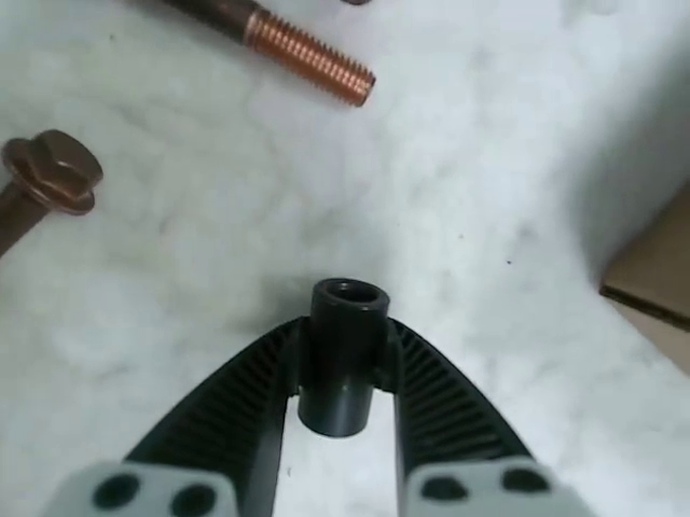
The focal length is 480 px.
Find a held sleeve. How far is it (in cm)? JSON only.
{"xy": [343, 361], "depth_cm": 11.1}
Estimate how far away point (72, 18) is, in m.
0.10
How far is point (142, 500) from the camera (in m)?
0.07
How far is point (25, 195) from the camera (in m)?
0.10
